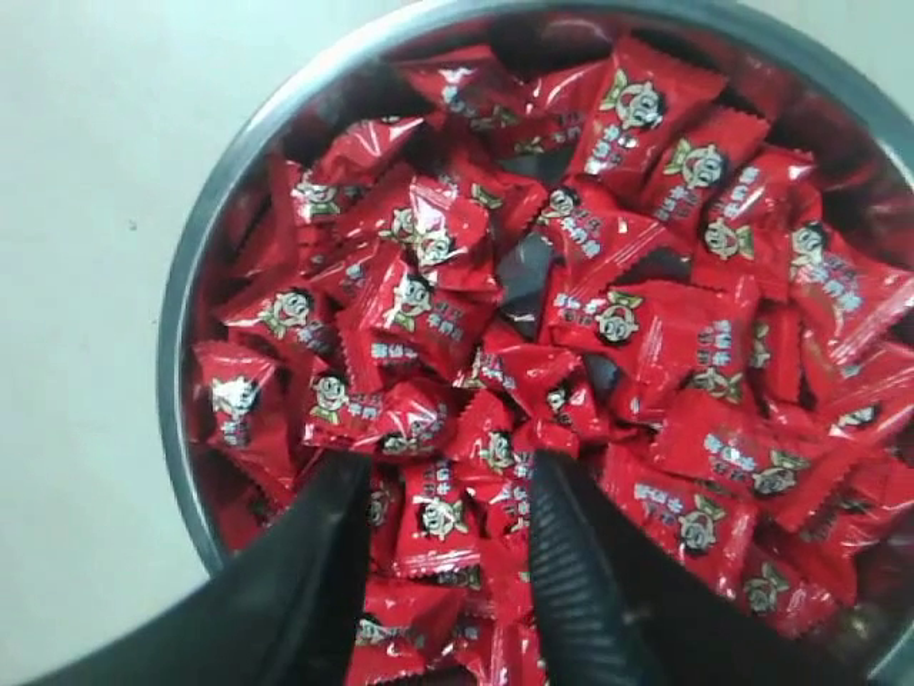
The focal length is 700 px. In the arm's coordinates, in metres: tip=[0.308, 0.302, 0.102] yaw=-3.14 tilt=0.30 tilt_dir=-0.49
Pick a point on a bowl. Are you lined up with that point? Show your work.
Bowl: at (830, 110)
Where the gripper would land: (527, 359)
Gap right in the image ≈ 0.069 m
Gap up in the image ≈ 0.070 m
Image right, in the arm's axes = (cos(yaw), sin(yaw)) = (cos(-3.14), sin(-3.14)) = (-1.000, -0.002)
Image up, in the arm's axes = (-sin(yaw), cos(yaw)) = (0.002, -1.000)
Move = gap right × image right + gap up × image up = 0.069 × (-1.000, -0.002) + 0.070 × (0.002, -1.000) = (-0.069, -0.070) m
Goal = tip + move = (0.308, 0.302) + (-0.069, -0.070) = (0.239, 0.232) m
Distance to move = √((-0.069)² + (-0.070)²) = 0.098 m
Lined up (within 0.02 m)? 0.098 ≥ 0.02, so no
